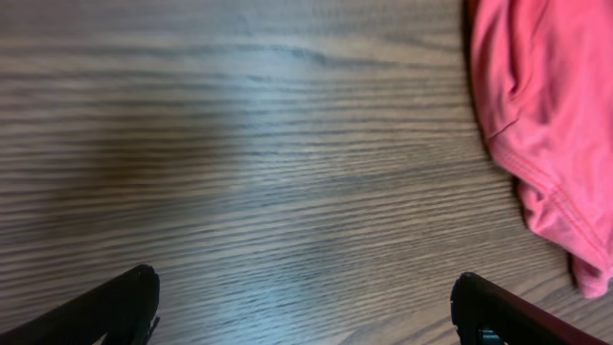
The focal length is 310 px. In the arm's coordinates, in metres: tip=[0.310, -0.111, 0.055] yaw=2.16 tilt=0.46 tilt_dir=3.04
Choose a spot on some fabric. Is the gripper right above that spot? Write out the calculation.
Fabric: pixel (541, 47)
Going straight down, the gripper lands at: (266, 226)
Offset right in the image ≈ 0.166 m
Offset up in the image ≈ 0.101 m
Image right, in the arm's axes = (cos(yaw), sin(yaw)) = (cos(2.16), sin(2.16)) = (-0.556, 0.831)
Image up, in the arm's axes = (-sin(yaw), cos(yaw)) = (-0.831, -0.556)
Move = offset right * image right + offset up * image up = 0.166 * (-0.556, 0.831) + 0.101 * (-0.831, -0.556) = (-0.176, 0.082) m
New position = tip + move = (0.310, -0.111) + (-0.176, 0.082) = (0.134, -0.029) m
Length of the move = sqrt((-0.176)^2 + 0.082^2) = 0.194 m
Lined up (within 0.02 m)? 0.194 >= 0.02, so no
